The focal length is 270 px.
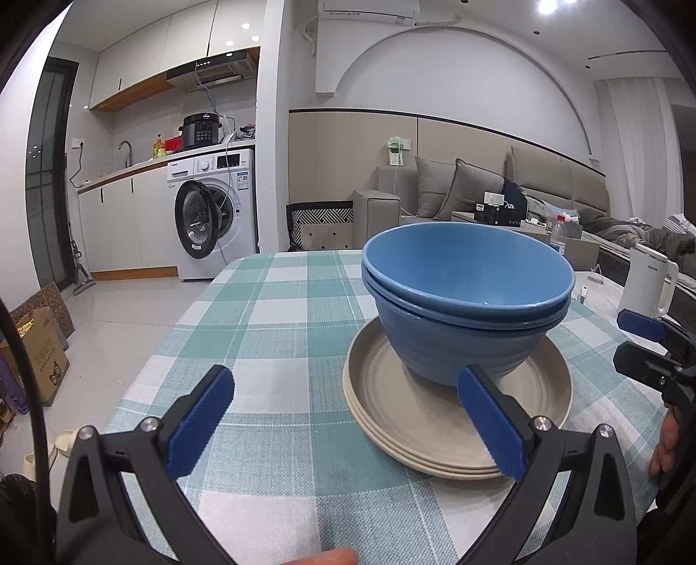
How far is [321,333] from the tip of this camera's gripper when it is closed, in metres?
0.185

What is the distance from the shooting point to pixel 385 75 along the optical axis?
66.48 inches

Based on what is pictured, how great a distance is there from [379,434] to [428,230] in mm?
192

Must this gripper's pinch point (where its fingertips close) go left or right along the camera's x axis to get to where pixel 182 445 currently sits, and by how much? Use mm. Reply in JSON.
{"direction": "left", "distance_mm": 50}

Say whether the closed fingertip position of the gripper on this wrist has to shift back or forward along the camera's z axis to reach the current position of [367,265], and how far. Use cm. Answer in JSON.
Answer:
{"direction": "forward", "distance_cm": 4.2}

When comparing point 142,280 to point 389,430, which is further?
point 142,280

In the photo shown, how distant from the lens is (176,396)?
0.645 feet

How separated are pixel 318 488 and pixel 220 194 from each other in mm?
1665

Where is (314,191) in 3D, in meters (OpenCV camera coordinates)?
(-0.258, -0.788, 2.041)

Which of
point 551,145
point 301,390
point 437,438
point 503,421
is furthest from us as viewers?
point 551,145

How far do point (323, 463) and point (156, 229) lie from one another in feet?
6.741

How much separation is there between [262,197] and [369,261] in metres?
1.551

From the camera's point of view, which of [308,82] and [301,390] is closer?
[301,390]

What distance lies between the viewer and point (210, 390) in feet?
0.279

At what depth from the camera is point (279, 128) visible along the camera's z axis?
150.1 centimetres

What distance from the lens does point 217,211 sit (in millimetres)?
1300

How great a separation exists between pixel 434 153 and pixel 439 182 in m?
0.435

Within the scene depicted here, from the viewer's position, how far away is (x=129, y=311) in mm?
1230

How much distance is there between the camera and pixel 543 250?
0.616 feet

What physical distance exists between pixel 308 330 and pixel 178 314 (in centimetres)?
128.5

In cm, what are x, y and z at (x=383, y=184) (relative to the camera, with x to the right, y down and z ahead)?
(28.7, -79.7, 191.8)

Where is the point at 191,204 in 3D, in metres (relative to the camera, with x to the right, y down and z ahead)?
(-0.962, -0.525, 1.402)

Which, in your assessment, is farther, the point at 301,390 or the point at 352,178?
the point at 352,178

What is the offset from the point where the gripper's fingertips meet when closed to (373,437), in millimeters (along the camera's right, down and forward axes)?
(17, 57, 15)

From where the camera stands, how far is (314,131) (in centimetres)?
183.9

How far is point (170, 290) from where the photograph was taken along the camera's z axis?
1524 millimetres

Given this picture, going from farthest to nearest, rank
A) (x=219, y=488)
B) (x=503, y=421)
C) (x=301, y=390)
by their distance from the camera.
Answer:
1. (x=301, y=390)
2. (x=219, y=488)
3. (x=503, y=421)
